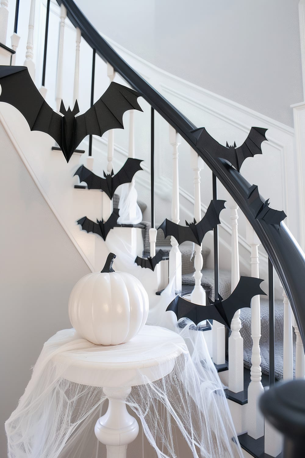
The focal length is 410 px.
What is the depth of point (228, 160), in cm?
126.3
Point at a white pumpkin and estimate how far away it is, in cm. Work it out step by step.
Pixel: (108, 306)
Opposite edges: (78, 332), (138, 280)
Size in the image = √((138 - 78)² + (332 - 280)²) = 79 px
Actual size ≈ 21.0 cm
Depth = focal length × actual size / size in the image = 410 × 21.0 / 79 = 109.0 cm
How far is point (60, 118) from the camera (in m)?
1.340
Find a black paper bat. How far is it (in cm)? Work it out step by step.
Pixel: (219, 305)
Opposite edges: (166, 310), (262, 291)
Size in the image = √((262 - 166)² + (310 - 291)²) = 98 px
Actual size ≈ 30.5 cm
Depth = focal length × actual size / size in the image = 410 × 30.5 / 98 = 127.6 cm
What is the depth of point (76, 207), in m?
1.540
